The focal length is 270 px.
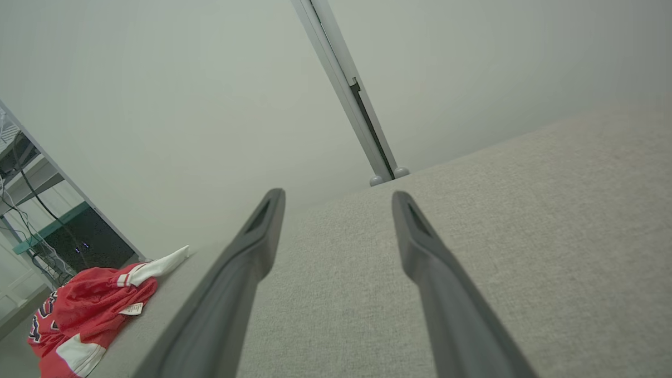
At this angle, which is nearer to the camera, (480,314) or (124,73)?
(480,314)

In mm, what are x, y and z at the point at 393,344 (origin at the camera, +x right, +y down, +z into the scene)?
(43, 117, 205)

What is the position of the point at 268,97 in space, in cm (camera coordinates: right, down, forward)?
(-16.8, -22.9, 67.8)

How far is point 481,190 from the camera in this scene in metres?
0.306

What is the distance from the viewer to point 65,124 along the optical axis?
2.704ft

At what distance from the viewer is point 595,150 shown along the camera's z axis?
27.6 cm

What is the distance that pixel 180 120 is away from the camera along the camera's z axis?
75.1cm

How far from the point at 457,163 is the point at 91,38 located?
92.4 centimetres

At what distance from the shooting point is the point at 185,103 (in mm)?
722

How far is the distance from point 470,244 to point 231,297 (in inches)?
9.25

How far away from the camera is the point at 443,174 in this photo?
381 millimetres

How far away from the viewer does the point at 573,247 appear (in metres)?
0.200

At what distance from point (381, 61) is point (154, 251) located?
1.072 metres

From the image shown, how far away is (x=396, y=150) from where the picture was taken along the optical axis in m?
0.695

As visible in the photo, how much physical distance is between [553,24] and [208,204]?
3.275 ft

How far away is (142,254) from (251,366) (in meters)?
1.093

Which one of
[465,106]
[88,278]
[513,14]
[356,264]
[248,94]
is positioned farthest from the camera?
[248,94]

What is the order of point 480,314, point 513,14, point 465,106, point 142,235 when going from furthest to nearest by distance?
point 142,235, point 465,106, point 513,14, point 480,314

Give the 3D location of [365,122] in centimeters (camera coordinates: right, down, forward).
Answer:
(7.5, -16.7, 68.0)

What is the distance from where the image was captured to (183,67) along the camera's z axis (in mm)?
674

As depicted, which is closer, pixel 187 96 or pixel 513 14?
pixel 513 14

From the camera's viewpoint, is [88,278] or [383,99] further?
[383,99]

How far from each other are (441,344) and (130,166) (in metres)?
1.058
